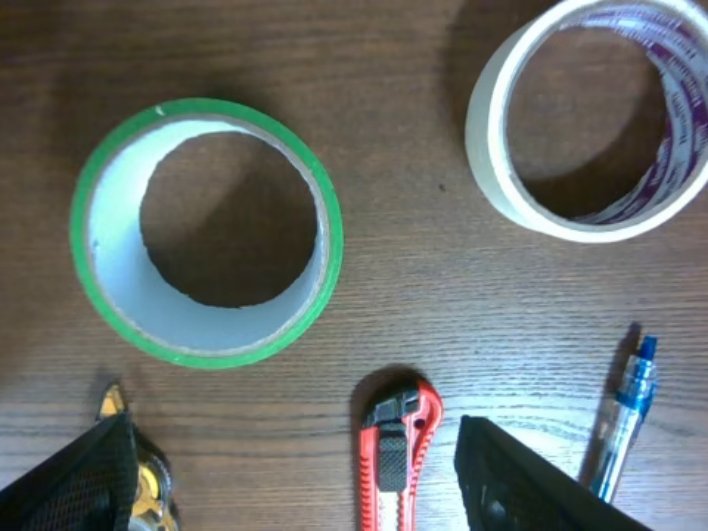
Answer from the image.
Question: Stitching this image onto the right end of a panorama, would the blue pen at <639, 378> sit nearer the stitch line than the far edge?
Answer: no

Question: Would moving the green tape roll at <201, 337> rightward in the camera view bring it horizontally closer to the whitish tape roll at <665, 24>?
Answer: yes

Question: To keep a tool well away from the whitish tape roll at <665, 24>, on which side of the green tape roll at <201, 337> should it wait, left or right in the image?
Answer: left

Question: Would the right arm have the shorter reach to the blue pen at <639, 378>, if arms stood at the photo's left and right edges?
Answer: yes

